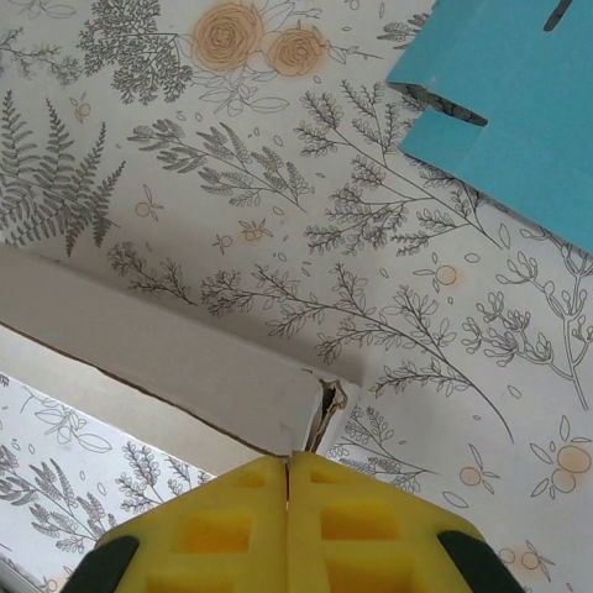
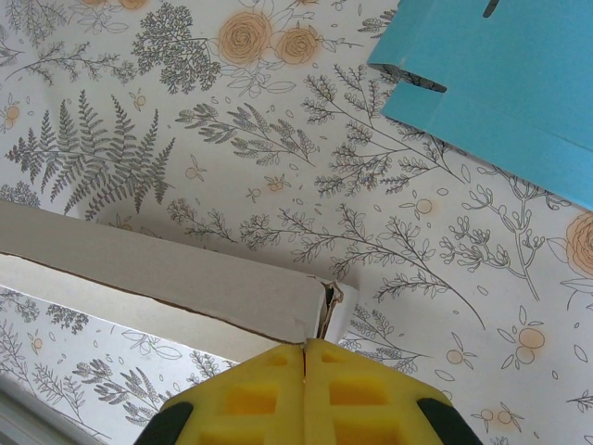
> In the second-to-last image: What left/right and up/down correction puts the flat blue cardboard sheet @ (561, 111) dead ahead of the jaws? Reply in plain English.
The horizontal and vertical correction to target the flat blue cardboard sheet @ (561, 111) is 4.6in to the right and 2.3in up.
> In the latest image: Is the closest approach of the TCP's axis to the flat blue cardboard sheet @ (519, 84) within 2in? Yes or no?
no
